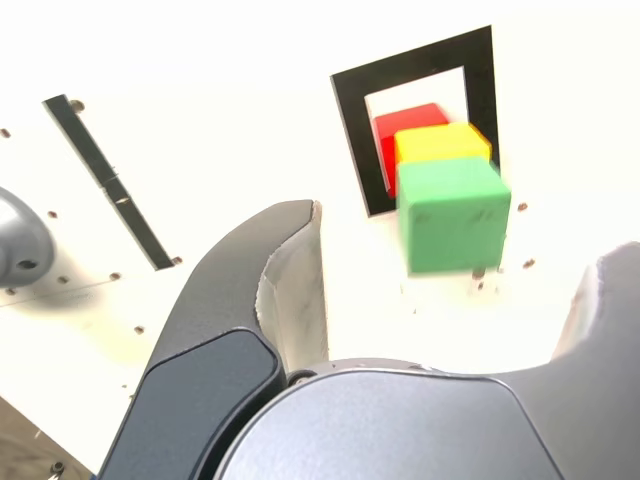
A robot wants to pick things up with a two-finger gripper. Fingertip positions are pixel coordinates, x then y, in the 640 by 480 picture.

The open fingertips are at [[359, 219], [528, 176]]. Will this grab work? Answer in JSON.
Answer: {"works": true}

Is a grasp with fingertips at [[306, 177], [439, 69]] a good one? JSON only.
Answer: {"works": false, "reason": "misses"}

